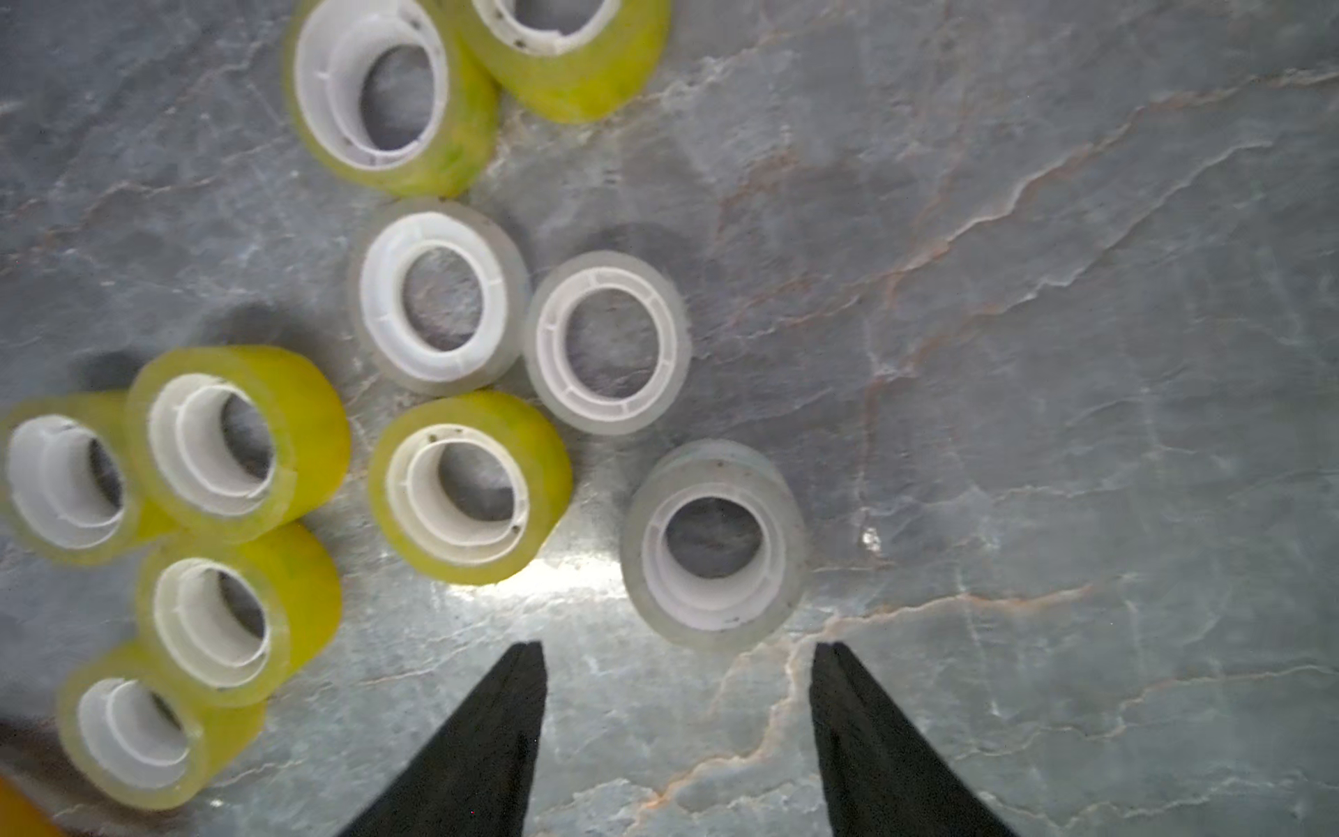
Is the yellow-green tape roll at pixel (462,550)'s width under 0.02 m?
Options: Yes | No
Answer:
No
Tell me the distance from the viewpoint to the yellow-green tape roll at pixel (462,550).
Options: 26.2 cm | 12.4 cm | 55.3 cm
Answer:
12.4 cm
